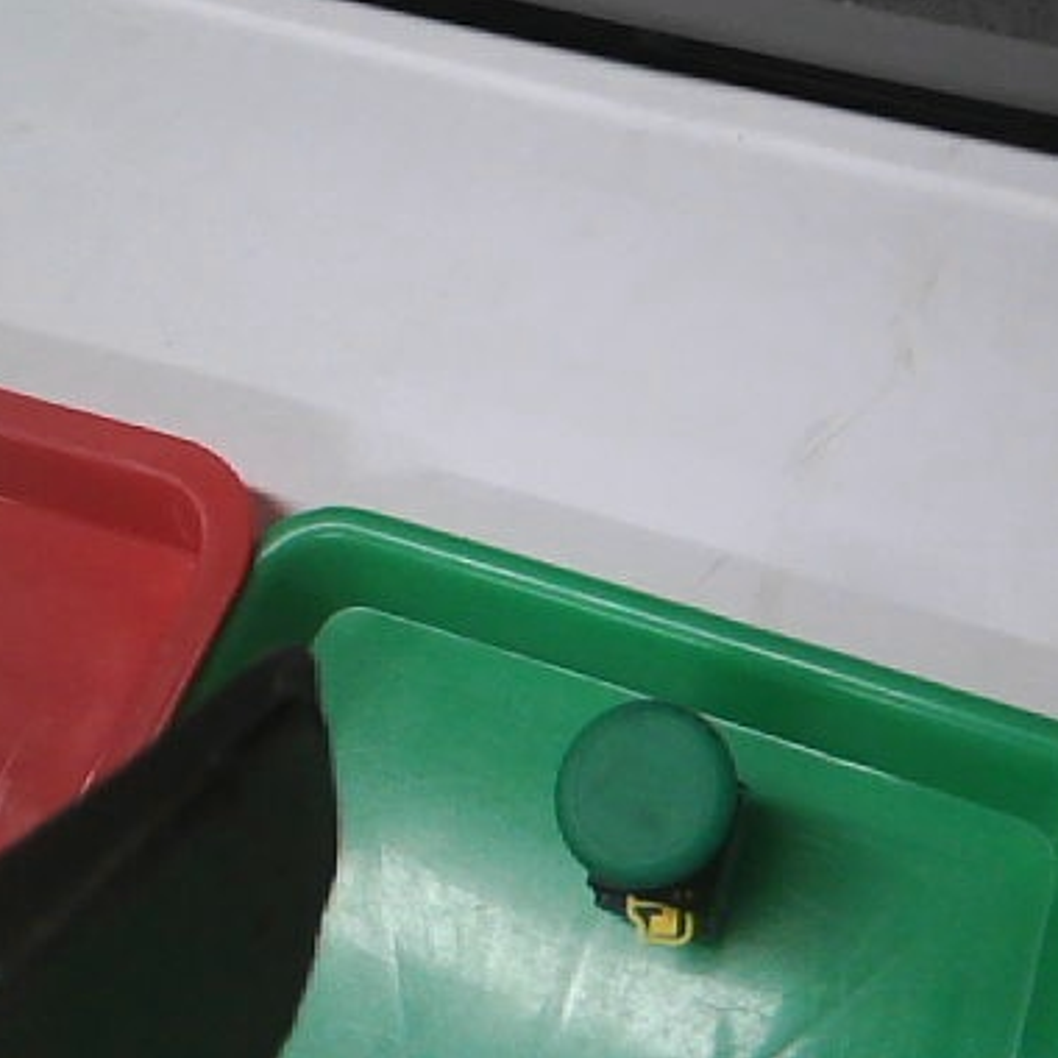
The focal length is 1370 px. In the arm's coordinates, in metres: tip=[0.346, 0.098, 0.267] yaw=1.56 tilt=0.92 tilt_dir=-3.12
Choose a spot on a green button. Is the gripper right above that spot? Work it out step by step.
Green button: at (647, 780)
Going straight down, the gripper lands at: (820, 1051)
Offset right in the picture ≈ -0.032 m
Offset up in the picture ≈ 0.044 m
Picture right, in the arm's axes = (cos(yaw), sin(yaw)) = (cos(1.56), sin(1.56)) = (0.011, 1.000)
Picture up, in the arm's axes = (-sin(yaw), cos(yaw)) = (-1.000, 0.011)
Move = offset right × picture right + offset up × picture up = -0.032 × (0.011, 1.000) + 0.044 × (-1.000, 0.011) = (-0.044, -0.032) m
Target = tip + move = (0.346, 0.098) + (-0.044, -0.032) = (0.302, 0.066) m
Distance to move = √((-0.044)² + (-0.032)²) = 0.054 m
Lined up (within 0.02 m)? 0.054 ≥ 0.02, so no
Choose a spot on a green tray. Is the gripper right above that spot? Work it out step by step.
Green tray: at (945, 858)
Going straight down, the gripper lands at: (820, 1051)
Offset right in the picture ≈ 0.034 m
Offset up in the picture ≈ 0.042 m
Picture right, in the arm's axes = (cos(yaw), sin(yaw)) = (cos(1.56), sin(1.56)) = (0.011, 1.000)
Picture up, in the arm's axes = (-sin(yaw), cos(yaw)) = (-1.000, 0.011)
Move = offset right × picture right + offset up × picture up = 0.034 × (0.011, 1.000) + 0.042 × (-1.000, 0.011) = (-0.042, 0.034) m
Target = tip + move = (0.346, 0.098) + (-0.042, 0.034) = (0.304, 0.132) m
Distance to move = √((-0.042)² + 0.034²) = 0.054 m
Lined up (within 0.02 m)? 0.054 ≥ 0.02, so no
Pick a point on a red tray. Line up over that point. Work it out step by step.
Red tray: at (48, 558)
Going straight down, the gripper lands at: (820, 1051)
Offset right in the picture ≈ -0.218 m
Offset up in the picture ≈ 0.134 m
Picture right, in the arm's axes = (cos(yaw), sin(yaw)) = (cos(1.56), sin(1.56)) = (0.011, 1.000)
Picture up, in the arm's axes = (-sin(yaw), cos(yaw)) = (-1.000, 0.011)
Move = offset right × picture right + offset up × picture up = -0.218 × (0.011, 1.000) + 0.134 × (-1.000, 0.011) = (-0.136, -0.217) m
Target = tip + move = (0.346, 0.098) + (-0.136, -0.217) = (0.210, -0.119) m
Distance to move = √((-0.136)² + (-0.217)²) = 0.256 m
Already lined up (within 0.02 m)? 0.256 ≥ 0.02, so no
